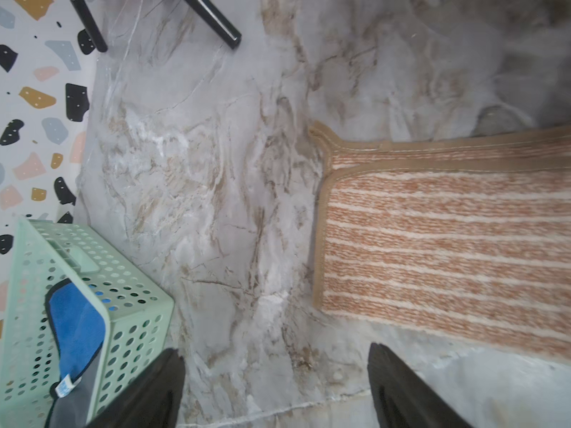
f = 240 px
* **the spot at pixel (2, 352) depth estimate (cm):** 34
* **the spot at pixel (421, 107) camera range (cm):** 18
* **the spot at pixel (209, 76) or the spot at pixel (332, 404) in front:** spot at pixel (332, 404)
* **distance camera to the spot at pixel (541, 218) (cm):** 15
* **viewer distance to the spot at pixel (68, 29) (cm):** 37
* **depth to the spot at pixel (320, 184) (cm):** 21
* **3D dist the spot at pixel (320, 184) to the spot at pixel (541, 218) (cm):** 14
